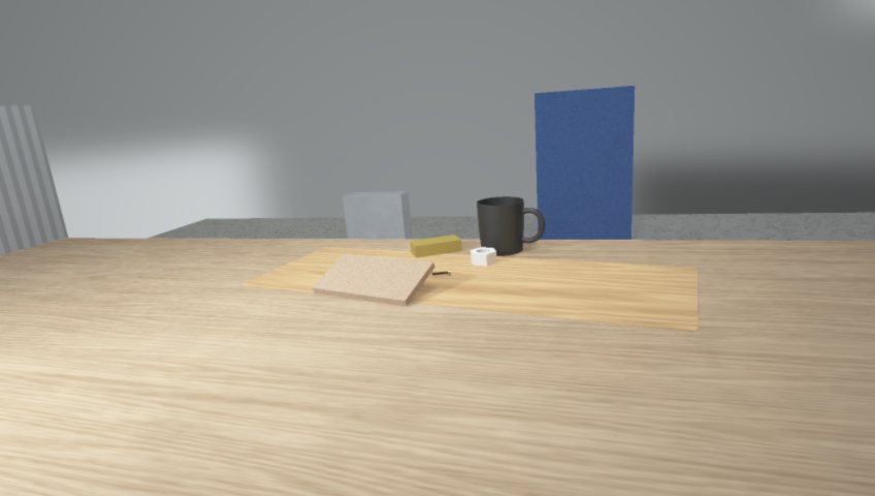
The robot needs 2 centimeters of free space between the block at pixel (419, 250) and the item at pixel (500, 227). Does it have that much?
yes
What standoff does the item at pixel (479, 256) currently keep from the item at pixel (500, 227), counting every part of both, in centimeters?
2 centimeters
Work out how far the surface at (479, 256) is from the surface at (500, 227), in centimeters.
7 centimeters
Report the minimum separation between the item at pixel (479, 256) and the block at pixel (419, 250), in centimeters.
6 centimeters
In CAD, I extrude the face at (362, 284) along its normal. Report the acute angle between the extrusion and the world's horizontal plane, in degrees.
69 deg
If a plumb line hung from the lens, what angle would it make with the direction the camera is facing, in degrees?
75 deg
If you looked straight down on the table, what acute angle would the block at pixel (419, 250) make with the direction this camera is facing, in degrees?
76 deg
